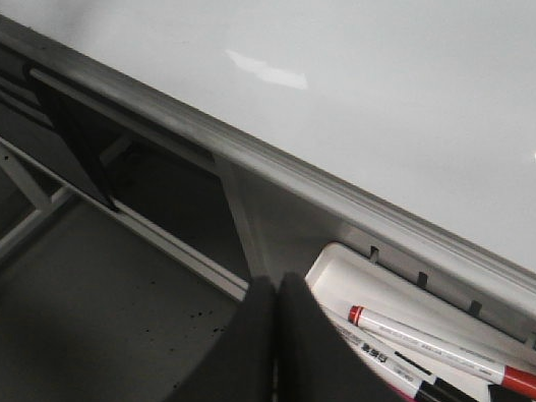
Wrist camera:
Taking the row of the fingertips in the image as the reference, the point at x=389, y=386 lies below it.
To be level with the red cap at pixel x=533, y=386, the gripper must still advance 0.167 m.
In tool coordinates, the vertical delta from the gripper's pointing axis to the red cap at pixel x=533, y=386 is 0.181 m down.
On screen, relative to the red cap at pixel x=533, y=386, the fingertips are higher.
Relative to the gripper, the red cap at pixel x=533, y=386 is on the right.
